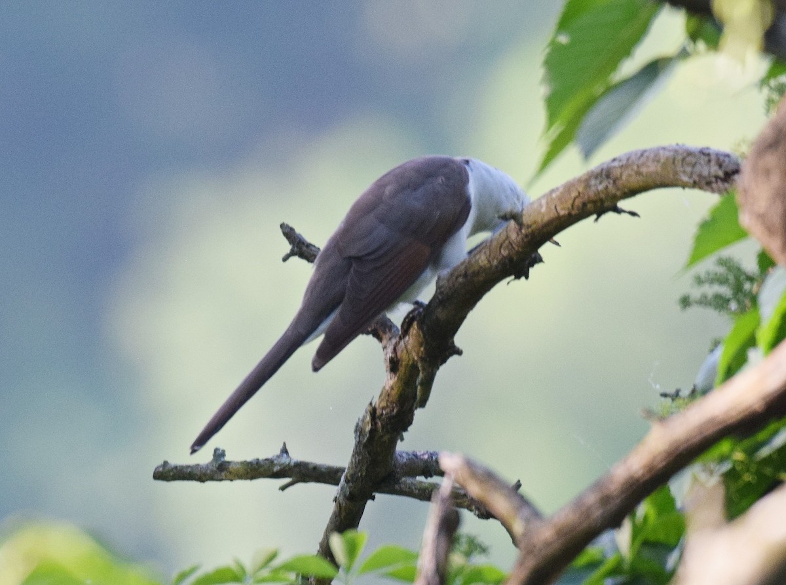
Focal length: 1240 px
<question>How far off is the bird at column 384, row 257 from whoever took this picture, in cm? Roughly is fine. Just the number.</question>
<answer>69</answer>
<question>In the real world, how wide is the bird at column 384, row 257, in cm? Roughly is fine. Just the number.</question>
<answer>6</answer>
